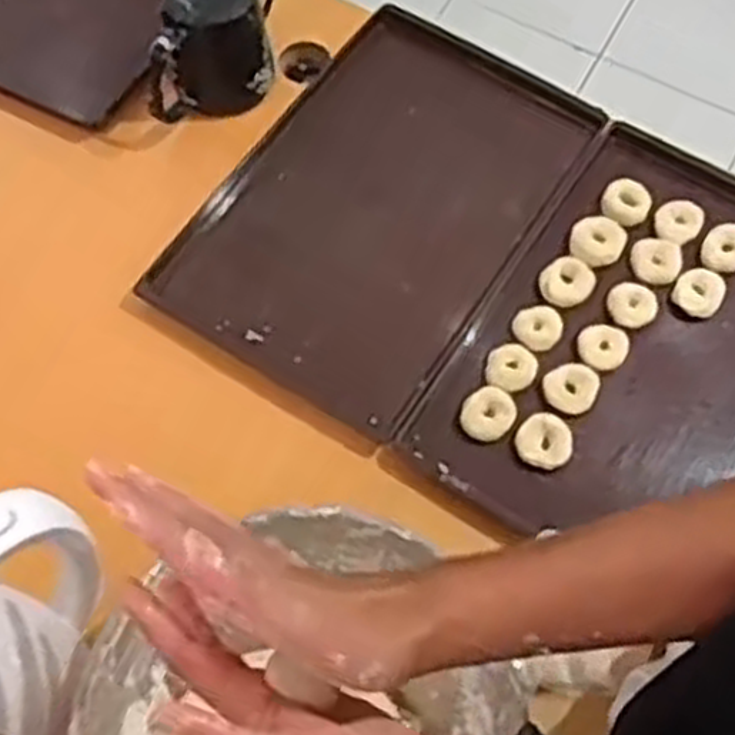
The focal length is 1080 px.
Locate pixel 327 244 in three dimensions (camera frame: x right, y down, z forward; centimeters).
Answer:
(-3.3, -10.4, 91.9)

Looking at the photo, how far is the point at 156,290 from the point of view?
86.0cm

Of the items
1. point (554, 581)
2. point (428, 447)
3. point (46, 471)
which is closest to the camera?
point (554, 581)

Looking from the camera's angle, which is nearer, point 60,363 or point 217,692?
point 217,692

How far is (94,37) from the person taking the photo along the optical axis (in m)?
0.978

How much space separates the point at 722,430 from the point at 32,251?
1.892 feet

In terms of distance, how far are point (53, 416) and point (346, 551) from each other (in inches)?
13.03

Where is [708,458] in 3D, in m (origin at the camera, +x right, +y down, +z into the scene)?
(0.258, 0.069, 0.805)

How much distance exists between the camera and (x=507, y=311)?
0.874 m

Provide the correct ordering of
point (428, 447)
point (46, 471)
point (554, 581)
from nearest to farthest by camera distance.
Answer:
1. point (554, 581)
2. point (428, 447)
3. point (46, 471)

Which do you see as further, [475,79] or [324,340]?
[475,79]

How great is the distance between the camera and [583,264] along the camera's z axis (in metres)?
0.883

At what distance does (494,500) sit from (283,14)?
0.520 metres

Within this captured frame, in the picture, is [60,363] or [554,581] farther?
[60,363]

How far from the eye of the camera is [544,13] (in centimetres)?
195.6

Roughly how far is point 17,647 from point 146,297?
1.020 feet

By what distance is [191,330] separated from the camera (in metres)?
0.858

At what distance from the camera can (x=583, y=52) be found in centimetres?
194.4

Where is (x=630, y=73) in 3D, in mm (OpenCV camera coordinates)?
(476, -532, 1917)

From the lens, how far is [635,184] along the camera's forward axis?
0.902 m

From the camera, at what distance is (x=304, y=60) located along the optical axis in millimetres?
1002

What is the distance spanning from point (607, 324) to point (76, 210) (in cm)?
45.0

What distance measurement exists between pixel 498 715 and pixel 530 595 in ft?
0.846
